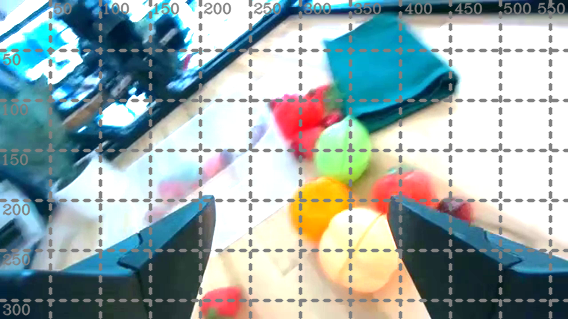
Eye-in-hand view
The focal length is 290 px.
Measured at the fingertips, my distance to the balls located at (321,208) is 11.8 centimeters.
